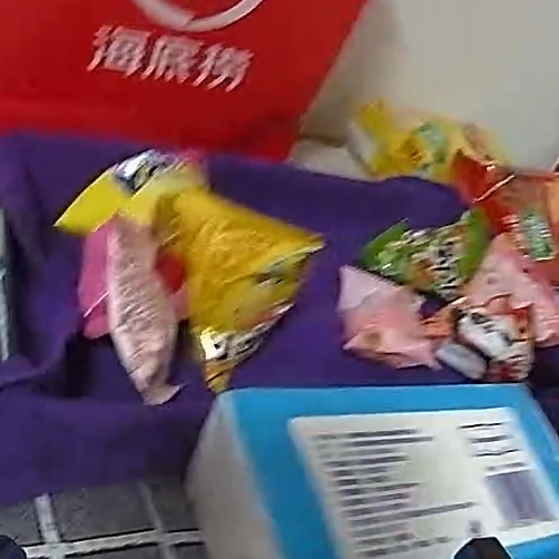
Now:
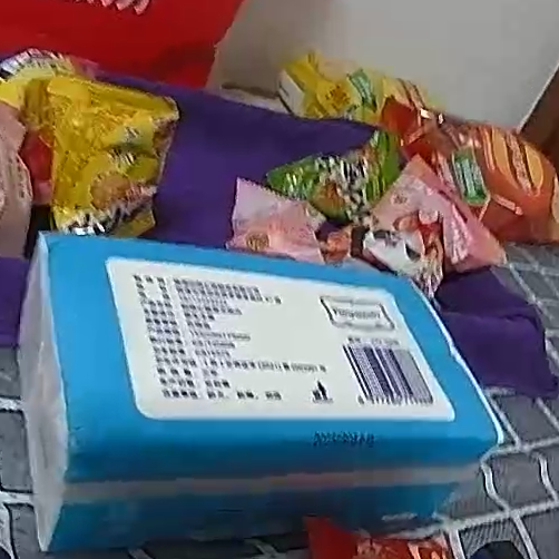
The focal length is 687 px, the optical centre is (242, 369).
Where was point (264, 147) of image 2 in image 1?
[351, 220]
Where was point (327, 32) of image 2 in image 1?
[390, 71]
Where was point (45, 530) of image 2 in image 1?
out of view
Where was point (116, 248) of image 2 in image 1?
[290, 404]
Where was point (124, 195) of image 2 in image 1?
[264, 317]
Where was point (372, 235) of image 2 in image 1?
[468, 320]
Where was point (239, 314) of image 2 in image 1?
[404, 460]
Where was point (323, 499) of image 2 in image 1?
out of view
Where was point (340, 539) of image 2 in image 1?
out of view
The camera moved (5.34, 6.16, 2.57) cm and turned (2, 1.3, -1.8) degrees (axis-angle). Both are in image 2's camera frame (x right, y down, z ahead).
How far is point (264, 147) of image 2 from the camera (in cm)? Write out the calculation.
In image 1: (351, 220)
Lens distortion: too large to triangulate
Estimated depth ~ 43.3 cm
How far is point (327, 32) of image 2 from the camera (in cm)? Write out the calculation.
In image 1: (390, 71)
Lens distortion: too large to triangulate
Estimated depth ~ 57.0 cm
